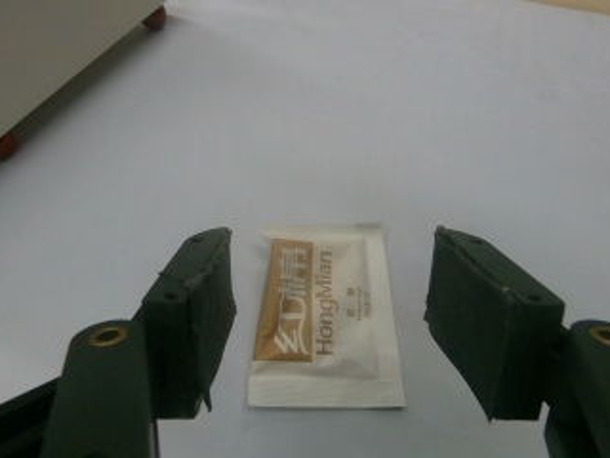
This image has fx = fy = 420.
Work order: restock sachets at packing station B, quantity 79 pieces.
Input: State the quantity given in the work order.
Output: 79 pieces
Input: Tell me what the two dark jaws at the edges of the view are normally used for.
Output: They are used to grip and hold objects.
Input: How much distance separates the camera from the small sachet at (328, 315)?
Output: 14.7 cm
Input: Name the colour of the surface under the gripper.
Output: The surface is a pale greyish white.
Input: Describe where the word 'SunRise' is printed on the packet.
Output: The packet doesn't say 'SunRise'; the printed word is 'HongMian'.
